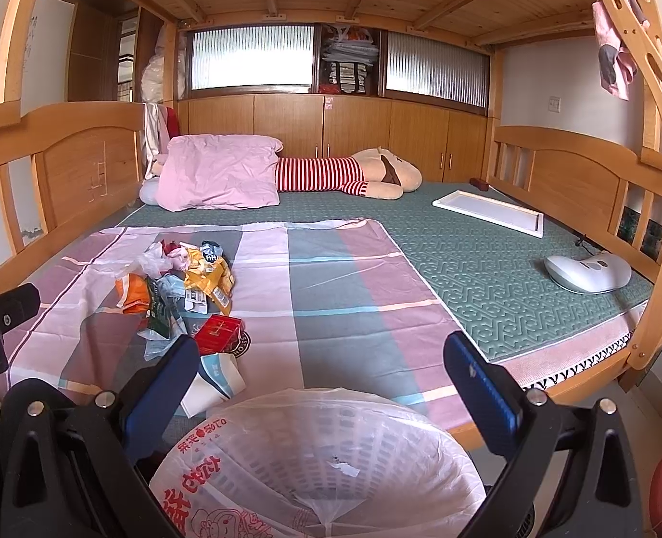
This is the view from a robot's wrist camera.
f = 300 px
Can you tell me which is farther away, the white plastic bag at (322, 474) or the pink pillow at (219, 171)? the pink pillow
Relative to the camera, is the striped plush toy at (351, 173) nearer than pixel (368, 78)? yes
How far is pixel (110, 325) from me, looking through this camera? approximately 42.0cm
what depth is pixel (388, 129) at approximately 151.7cm
